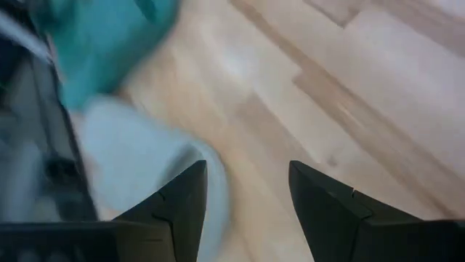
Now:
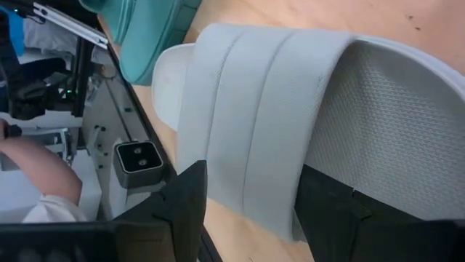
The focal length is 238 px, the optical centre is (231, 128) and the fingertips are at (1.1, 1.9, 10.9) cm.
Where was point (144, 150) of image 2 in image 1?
[66, 167]
